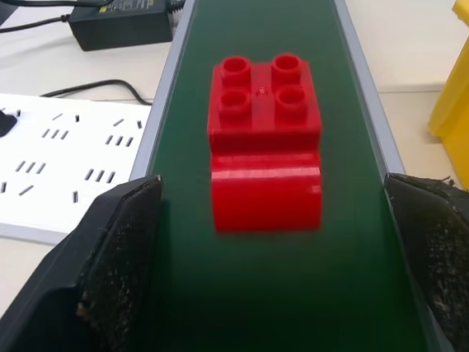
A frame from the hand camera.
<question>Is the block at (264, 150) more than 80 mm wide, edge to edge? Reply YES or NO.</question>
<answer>NO</answer>
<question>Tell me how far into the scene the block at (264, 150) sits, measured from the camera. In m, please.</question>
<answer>The camera sees the block at (264, 150) at a depth of 0.097 m.</answer>
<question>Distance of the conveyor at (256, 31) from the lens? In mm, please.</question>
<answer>The conveyor at (256, 31) is at a depth of 176 mm.</answer>
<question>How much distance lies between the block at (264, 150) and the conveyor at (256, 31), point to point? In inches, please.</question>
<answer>Measured in 3D, the distance from the block at (264, 150) to the conveyor at (256, 31) is 4.0 in.</answer>
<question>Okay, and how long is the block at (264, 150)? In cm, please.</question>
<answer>The length of the block at (264, 150) is about 5.5 cm.</answer>
